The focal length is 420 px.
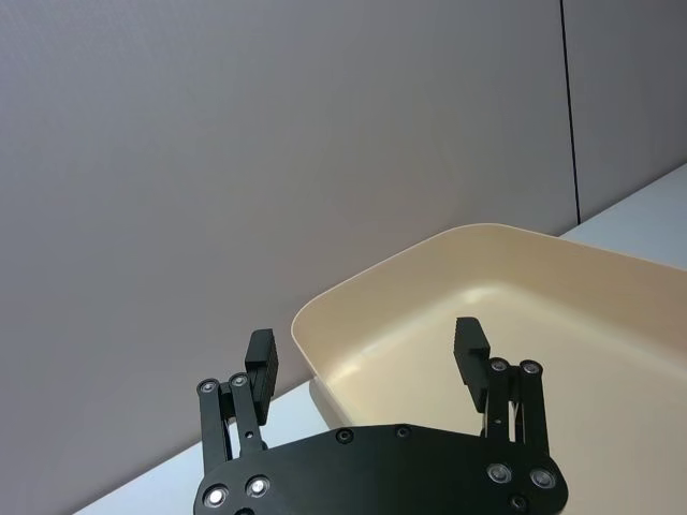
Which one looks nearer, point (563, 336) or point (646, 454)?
point (646, 454)

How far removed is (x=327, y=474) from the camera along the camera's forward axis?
4.46 inches

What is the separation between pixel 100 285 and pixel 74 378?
0.250 ft

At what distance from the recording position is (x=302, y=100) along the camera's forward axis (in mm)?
344

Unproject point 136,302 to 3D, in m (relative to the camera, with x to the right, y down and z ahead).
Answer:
(-0.159, 0.033, 0.326)

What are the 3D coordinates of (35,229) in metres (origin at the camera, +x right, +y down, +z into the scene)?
(-0.206, -0.020, 0.281)

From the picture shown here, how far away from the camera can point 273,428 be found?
1.211 feet

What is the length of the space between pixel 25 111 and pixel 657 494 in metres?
0.447

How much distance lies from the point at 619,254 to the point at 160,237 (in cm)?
35.9

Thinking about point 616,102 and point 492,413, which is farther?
point 616,102

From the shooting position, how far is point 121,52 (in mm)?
277

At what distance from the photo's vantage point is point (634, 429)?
0.929ft

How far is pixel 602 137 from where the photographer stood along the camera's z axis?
55.0 cm

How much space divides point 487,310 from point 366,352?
13.1 centimetres

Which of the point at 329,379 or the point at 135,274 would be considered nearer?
the point at 135,274

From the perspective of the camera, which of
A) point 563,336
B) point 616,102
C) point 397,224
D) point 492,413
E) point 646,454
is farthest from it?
point 616,102

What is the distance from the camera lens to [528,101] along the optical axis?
1.537 ft

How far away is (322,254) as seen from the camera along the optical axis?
15.57 inches

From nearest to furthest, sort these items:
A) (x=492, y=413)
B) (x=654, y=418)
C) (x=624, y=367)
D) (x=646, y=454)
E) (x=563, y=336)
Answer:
(x=492, y=413), (x=646, y=454), (x=654, y=418), (x=624, y=367), (x=563, y=336)

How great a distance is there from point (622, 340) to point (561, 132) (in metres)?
0.276

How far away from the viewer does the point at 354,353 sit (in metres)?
0.404

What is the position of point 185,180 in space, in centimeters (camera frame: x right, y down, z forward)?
(-11.9, -5.9, 31.8)

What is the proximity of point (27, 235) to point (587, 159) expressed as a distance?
605 millimetres
